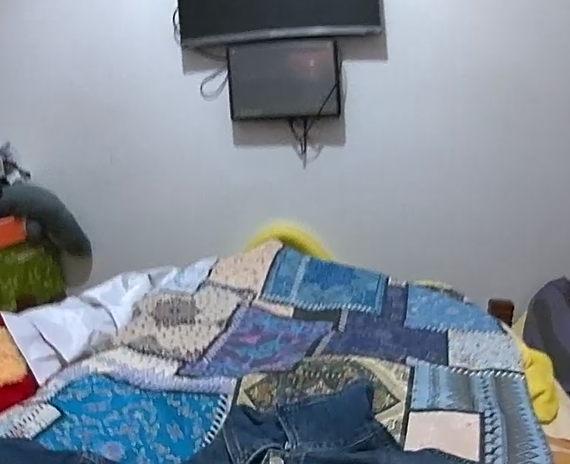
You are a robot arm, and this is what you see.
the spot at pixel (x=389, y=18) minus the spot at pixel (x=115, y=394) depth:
94.8 cm
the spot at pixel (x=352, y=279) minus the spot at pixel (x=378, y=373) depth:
40.9 cm
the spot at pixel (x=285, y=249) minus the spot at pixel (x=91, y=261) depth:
-86.7 cm
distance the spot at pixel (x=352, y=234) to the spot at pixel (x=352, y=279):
79.0 cm
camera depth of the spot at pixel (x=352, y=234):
177.8 cm
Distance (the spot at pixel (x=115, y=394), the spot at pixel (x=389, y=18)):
158.7 cm
